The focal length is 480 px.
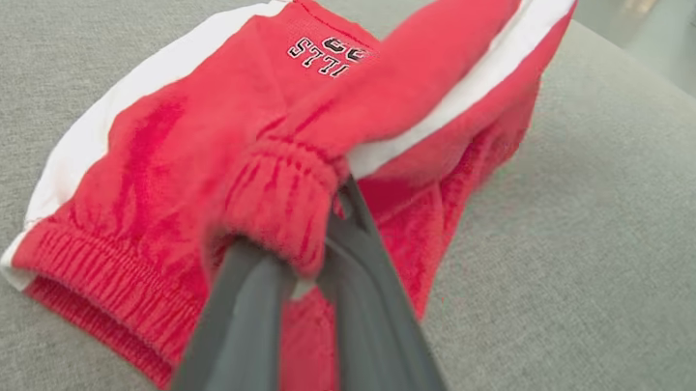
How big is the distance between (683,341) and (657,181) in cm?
14.3

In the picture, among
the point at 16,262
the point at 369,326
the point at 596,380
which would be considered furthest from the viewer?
the point at 596,380

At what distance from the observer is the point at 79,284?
15.0 cm

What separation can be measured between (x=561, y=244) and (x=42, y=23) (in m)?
0.33

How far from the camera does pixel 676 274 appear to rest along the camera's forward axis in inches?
12.06

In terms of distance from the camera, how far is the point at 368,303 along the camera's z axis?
0.232ft

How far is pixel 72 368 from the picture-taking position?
0.15 metres

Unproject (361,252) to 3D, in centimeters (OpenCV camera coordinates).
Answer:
(0.2, 0.9, 7.8)

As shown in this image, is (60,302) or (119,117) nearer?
(60,302)

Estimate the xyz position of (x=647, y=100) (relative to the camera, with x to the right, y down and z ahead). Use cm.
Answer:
(29.3, -9.4, 48.9)

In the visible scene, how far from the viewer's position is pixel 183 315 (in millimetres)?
159

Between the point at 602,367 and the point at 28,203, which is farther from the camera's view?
the point at 602,367

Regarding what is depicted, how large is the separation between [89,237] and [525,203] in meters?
0.23

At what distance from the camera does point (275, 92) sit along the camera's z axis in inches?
9.61

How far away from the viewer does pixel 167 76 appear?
0.24 m

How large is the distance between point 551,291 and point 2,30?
0.33 meters

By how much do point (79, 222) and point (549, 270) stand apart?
225 millimetres

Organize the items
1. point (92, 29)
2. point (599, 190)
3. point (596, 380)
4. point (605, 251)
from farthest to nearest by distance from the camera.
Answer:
1. point (599, 190)
2. point (605, 251)
3. point (92, 29)
4. point (596, 380)

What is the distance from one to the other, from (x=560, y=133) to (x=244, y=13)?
24.6cm

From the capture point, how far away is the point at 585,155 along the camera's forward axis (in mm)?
357

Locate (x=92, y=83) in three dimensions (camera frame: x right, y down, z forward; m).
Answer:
(-0.134, -0.058, 0.228)

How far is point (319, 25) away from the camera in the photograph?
31.4 centimetres

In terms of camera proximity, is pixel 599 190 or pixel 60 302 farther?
pixel 599 190
